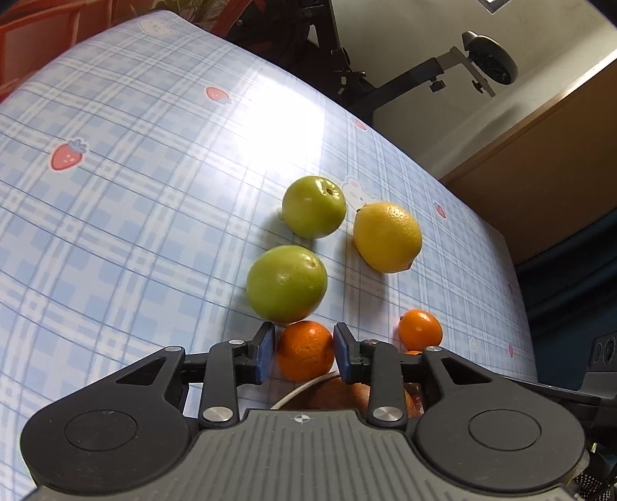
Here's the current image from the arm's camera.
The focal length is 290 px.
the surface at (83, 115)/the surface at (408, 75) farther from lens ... the surface at (408, 75)
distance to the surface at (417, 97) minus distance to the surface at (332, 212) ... 81.2 centimetres
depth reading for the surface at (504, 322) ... 40.1 centimetres
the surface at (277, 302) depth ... 14.8 centimetres
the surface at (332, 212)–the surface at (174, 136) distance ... 13.6 centimetres
